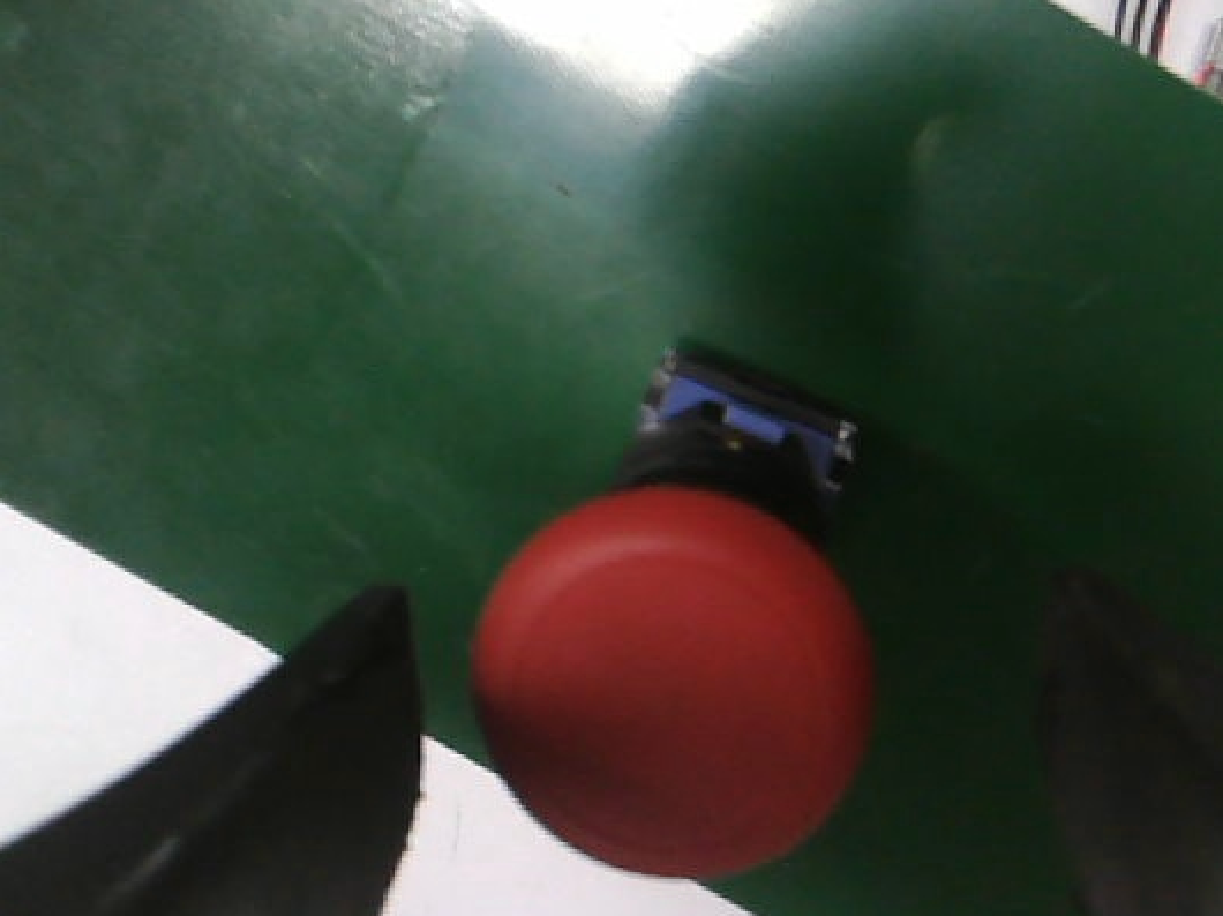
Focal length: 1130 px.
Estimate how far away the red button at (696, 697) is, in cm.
10.7
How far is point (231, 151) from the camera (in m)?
0.18
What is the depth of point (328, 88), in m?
0.17
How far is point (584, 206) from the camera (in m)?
0.17
